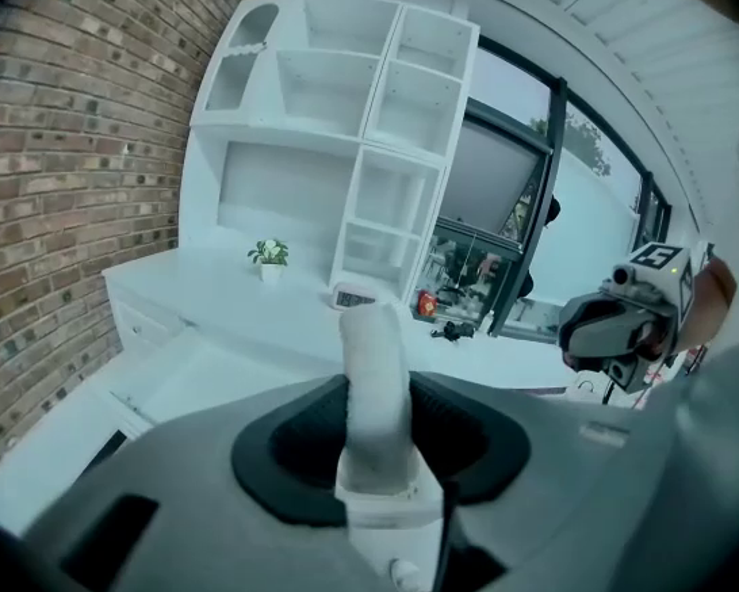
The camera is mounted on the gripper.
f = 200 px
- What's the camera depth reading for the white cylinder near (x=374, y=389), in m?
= 0.098
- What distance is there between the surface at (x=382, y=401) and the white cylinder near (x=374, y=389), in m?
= 0.007
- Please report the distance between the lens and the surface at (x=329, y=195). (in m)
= 0.881
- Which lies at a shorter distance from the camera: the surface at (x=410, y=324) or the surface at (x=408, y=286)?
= surface at (x=410, y=324)
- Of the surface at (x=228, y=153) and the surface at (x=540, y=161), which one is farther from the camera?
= surface at (x=540, y=161)
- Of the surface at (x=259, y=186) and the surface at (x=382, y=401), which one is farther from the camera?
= surface at (x=259, y=186)
